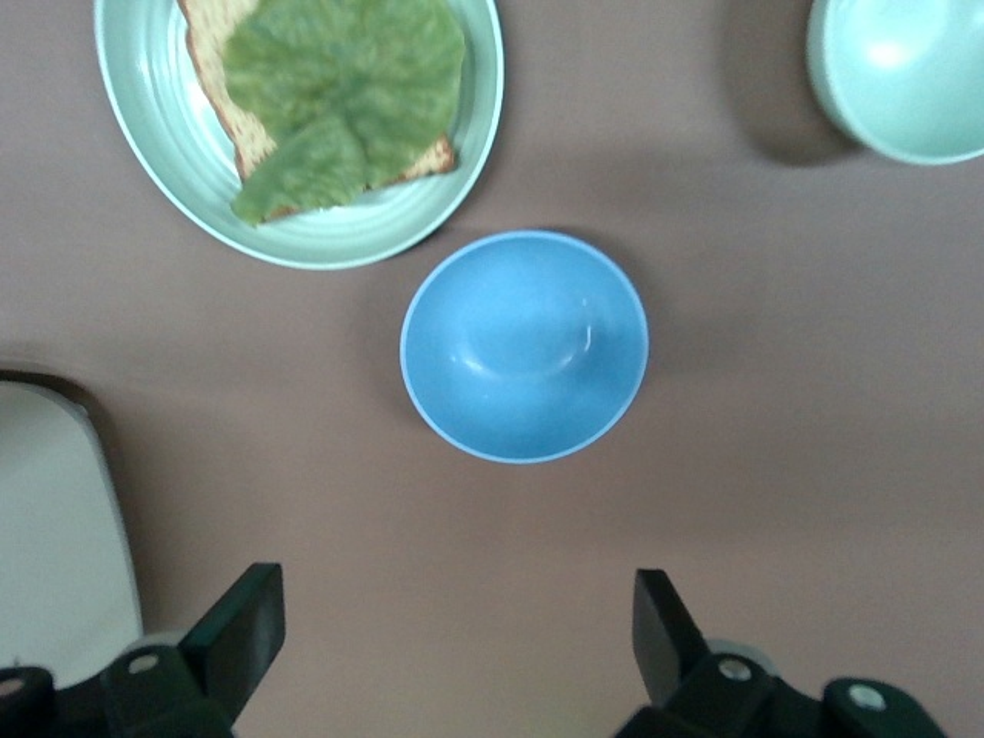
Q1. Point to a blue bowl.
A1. [525, 346]

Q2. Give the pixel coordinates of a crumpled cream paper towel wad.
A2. crumpled cream paper towel wad not visible

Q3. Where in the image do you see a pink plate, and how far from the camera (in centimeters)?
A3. pink plate not visible

